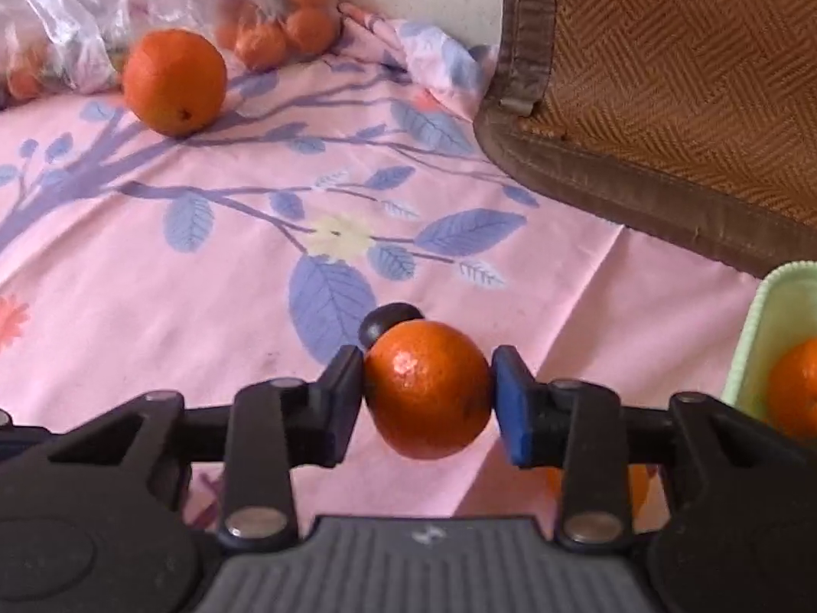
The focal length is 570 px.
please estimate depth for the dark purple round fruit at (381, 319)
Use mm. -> 204 mm or so.
